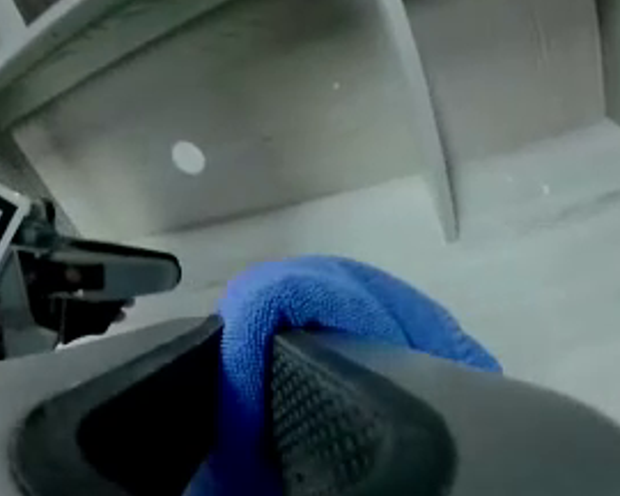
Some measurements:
Along the camera's viewing axis, the spot at x=386, y=40 is 32.3 cm out.
The straight-line distance between the spot at x=223, y=428 and the spot at x=251, y=221 is 40.4 cm.
The spot at x=155, y=33 has a depth from the camera of 31.8 cm.
The spot at x=324, y=12 sits 31.0 cm from the camera.
In camera coordinates, the spot at x=251, y=5 has a depth of 30.6 cm.
The estimated depth of the spot at x=223, y=428 from the camera is 10.6 cm.
The range from the camera to the spot at x=74, y=361 is 7.3 cm.
